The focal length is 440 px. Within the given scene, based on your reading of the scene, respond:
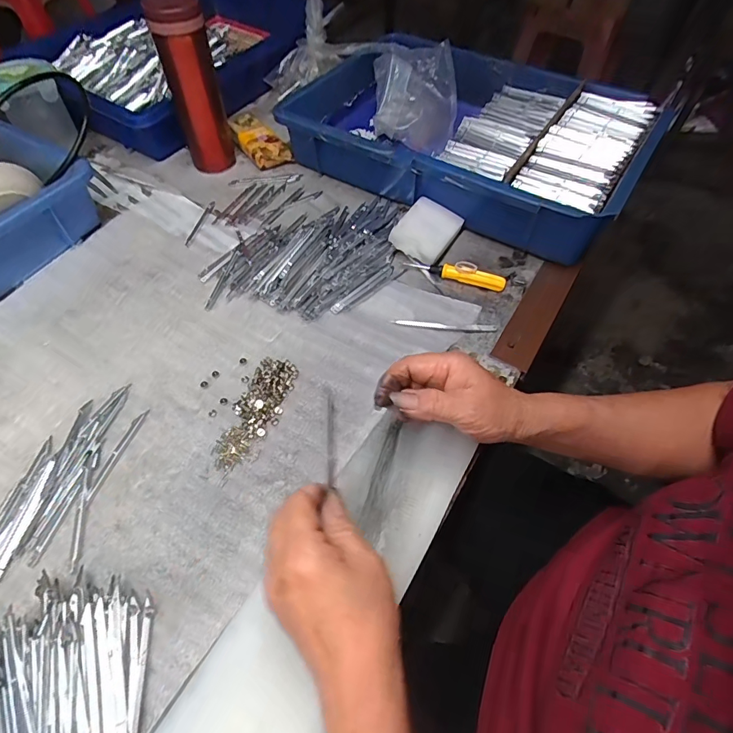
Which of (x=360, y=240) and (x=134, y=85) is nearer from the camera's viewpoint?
(x=360, y=240)

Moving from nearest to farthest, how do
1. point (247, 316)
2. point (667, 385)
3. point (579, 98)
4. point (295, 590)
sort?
point (295, 590) → point (247, 316) → point (579, 98) → point (667, 385)

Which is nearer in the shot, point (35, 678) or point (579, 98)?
point (35, 678)

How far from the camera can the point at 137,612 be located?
12.11 inches

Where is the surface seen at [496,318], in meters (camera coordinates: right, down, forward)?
(0.134, -0.050, 0.452)

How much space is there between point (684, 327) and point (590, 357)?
0.816 ft

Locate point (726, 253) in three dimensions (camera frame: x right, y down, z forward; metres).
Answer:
(0.975, -0.306, 1.185)

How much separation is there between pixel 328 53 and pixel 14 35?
1.473 m

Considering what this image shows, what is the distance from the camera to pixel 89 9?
1.522 metres

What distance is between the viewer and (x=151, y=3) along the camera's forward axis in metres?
0.441

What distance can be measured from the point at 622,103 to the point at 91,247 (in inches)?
25.43

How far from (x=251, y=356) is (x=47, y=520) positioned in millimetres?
208

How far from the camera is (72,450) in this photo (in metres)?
0.369

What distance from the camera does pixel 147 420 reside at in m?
0.393

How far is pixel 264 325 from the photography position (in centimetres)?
45.1

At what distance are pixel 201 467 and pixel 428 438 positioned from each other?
0.193 meters

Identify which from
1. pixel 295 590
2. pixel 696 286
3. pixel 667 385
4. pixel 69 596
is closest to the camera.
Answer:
pixel 295 590

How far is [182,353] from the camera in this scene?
434mm

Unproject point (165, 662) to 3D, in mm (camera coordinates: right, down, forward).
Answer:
(-135, 199, 294)

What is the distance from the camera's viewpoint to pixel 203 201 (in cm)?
56.5

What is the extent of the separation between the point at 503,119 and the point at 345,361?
0.385 metres

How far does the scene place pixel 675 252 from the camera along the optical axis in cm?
118.2

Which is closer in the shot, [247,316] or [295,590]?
[295,590]
